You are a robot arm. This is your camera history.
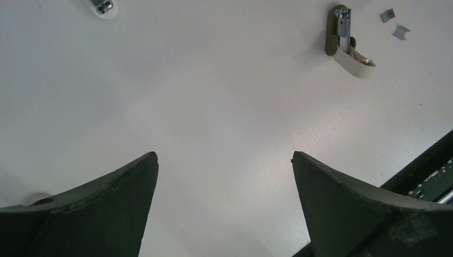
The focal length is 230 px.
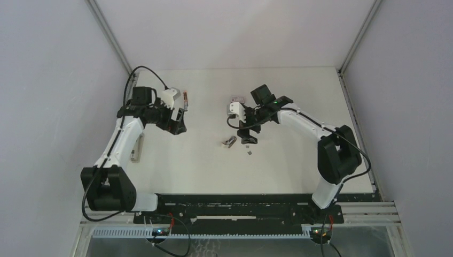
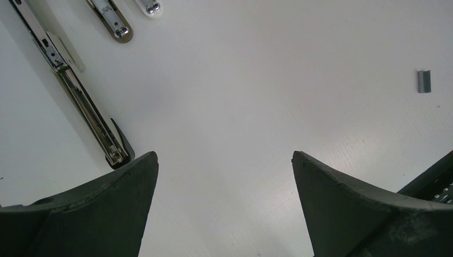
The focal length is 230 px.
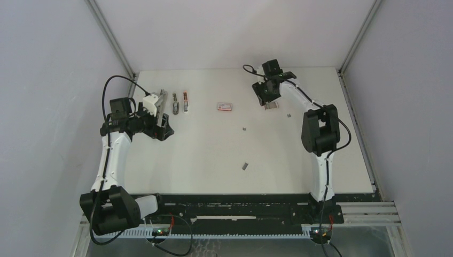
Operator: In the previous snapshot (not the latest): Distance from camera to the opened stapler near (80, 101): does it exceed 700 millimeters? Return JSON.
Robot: {"answer": false}
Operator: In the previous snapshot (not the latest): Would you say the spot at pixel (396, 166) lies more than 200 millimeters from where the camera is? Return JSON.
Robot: {"answer": true}
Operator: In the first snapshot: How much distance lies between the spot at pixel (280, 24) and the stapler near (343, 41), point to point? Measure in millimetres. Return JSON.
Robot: {"answer_mm": 83}
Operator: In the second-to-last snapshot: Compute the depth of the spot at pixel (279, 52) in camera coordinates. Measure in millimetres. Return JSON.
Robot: {"answer_mm": 328}
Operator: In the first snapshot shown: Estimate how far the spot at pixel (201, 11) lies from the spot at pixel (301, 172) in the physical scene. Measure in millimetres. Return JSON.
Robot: {"answer_mm": 232}
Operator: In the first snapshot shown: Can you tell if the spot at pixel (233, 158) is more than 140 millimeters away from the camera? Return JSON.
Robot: {"answer": true}
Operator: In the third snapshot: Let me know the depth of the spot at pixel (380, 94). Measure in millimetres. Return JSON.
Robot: {"answer_mm": 343}
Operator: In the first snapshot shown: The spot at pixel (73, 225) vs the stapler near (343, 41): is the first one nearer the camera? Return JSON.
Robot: {"answer": true}
